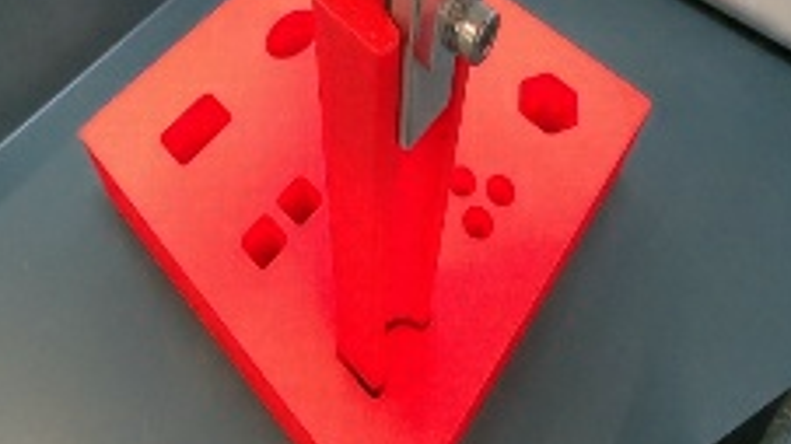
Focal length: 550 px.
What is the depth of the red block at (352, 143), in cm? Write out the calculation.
Physical size ≈ 22.5 cm
Endpoints: (229, 2), (520, 334)
Apparent size = √((520 - 229)² + (334 - 2)²) = 441 px
Distance from the camera = focal length · physical size / apparent size = 550 · 22.5 / 441 = 28.1 cm
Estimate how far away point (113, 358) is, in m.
0.292
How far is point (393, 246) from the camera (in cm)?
18.2
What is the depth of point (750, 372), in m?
0.285
